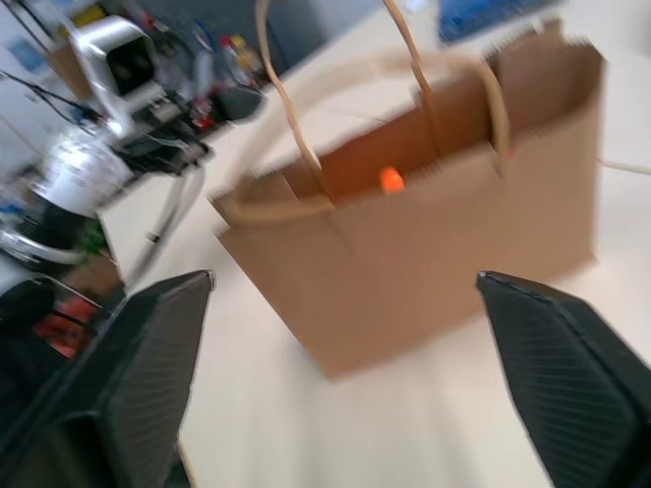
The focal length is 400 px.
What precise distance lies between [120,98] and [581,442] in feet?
1.107

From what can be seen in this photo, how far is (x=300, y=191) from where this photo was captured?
245 mm

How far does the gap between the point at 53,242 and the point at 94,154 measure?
0.302 feet

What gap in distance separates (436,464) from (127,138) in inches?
12.72

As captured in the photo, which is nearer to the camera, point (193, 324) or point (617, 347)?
point (617, 347)

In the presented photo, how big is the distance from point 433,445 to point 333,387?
7.6 cm

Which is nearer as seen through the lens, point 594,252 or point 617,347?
point 617,347

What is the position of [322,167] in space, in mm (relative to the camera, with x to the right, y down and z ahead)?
(2, -46, 250)

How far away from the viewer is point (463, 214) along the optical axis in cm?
20.3

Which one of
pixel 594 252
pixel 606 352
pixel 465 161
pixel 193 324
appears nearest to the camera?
pixel 606 352

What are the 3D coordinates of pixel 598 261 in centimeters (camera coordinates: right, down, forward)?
(18.1, 1.3, 25.9)

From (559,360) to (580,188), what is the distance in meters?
0.176

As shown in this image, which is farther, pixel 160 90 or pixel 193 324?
pixel 160 90

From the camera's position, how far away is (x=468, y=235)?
0.697 ft

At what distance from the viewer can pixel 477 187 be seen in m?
0.194

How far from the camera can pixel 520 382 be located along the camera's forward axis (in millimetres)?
82

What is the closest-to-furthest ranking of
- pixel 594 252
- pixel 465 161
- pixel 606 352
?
pixel 606 352, pixel 465 161, pixel 594 252

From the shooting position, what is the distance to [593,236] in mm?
234

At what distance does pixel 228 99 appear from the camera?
30.5cm

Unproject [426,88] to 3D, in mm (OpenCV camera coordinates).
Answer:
(62, -89, 234)

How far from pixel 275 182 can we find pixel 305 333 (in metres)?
0.090

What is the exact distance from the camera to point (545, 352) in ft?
0.238

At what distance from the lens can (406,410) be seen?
245 millimetres
